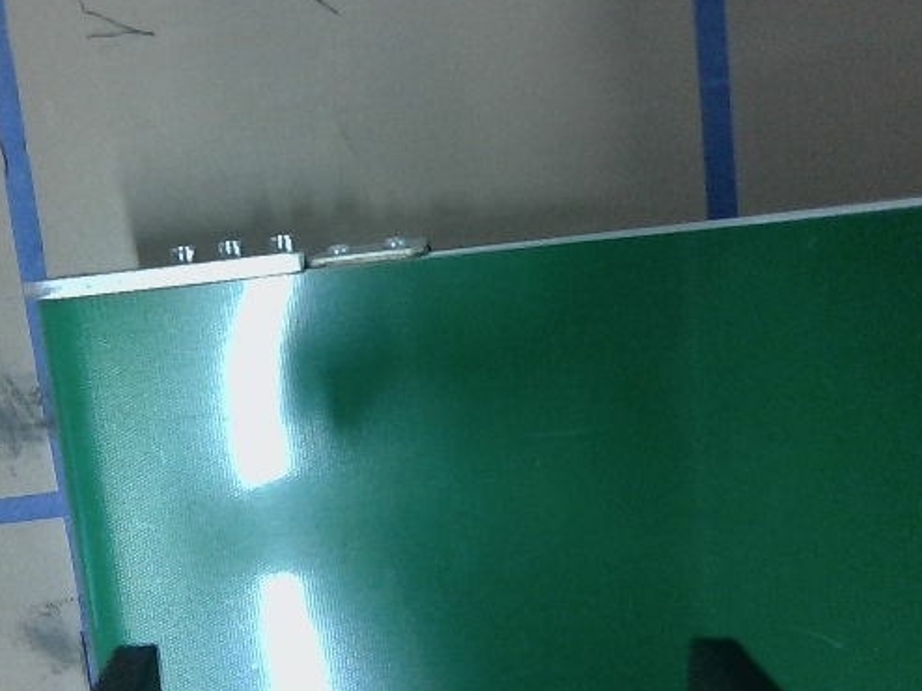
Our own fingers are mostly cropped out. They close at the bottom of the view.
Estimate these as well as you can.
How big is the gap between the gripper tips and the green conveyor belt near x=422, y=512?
8.5 centimetres
